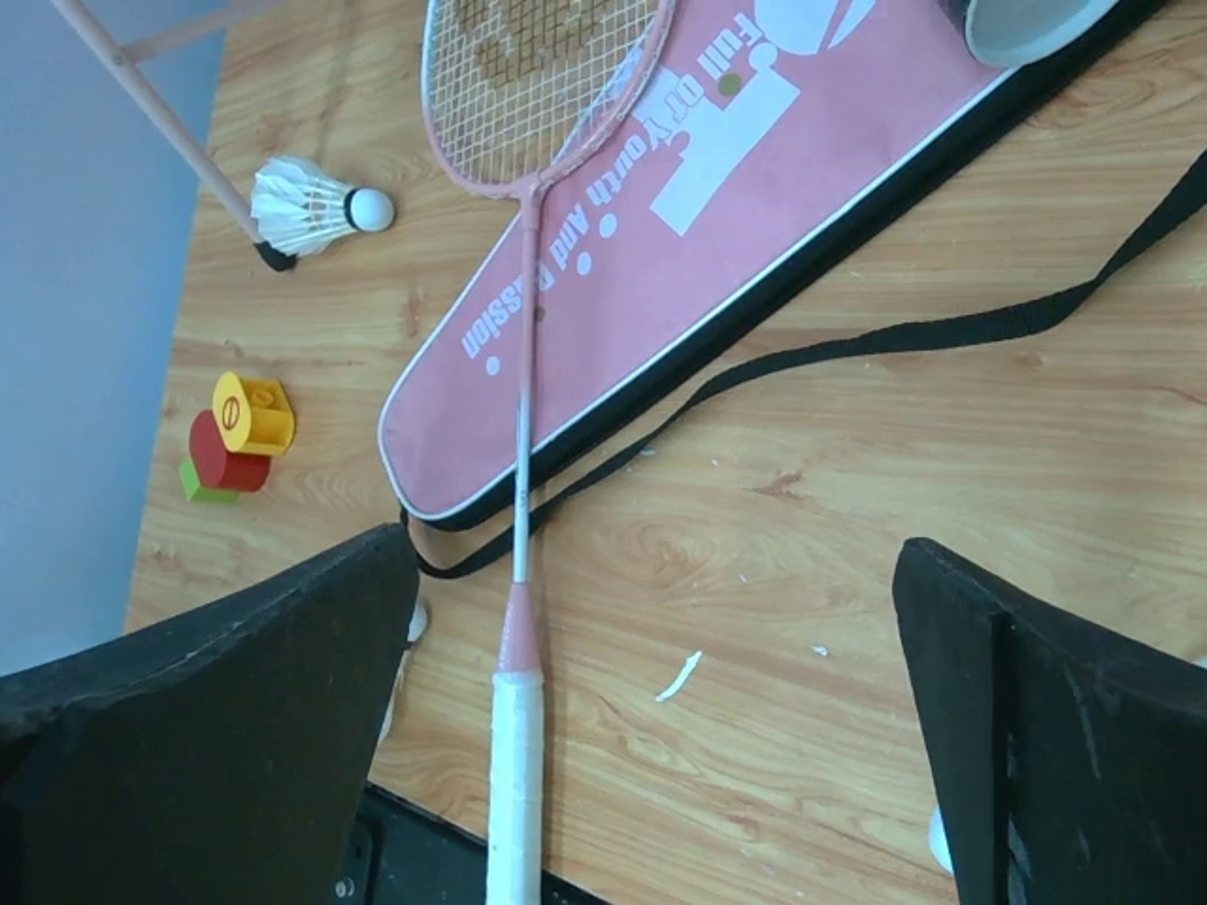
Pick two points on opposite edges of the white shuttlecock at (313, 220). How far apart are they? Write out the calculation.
Actual size ≈ 5.8 cm
Endpoints: (299, 255), (332, 177)
Size in the image = √((332 - 299)² + (255 - 177)²) = 85 px
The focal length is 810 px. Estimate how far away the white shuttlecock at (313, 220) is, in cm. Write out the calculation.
Depth = focal length · actual size / size in the image = 810 · 5.8 / 85 = 55.3 cm
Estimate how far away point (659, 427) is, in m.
0.390
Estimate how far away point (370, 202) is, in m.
0.513
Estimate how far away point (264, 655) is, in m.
0.096
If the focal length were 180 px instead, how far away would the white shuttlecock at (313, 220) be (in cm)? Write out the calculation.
Depth = focal length · actual size / size in the image = 180 · 5.8 / 85 = 12.3 cm
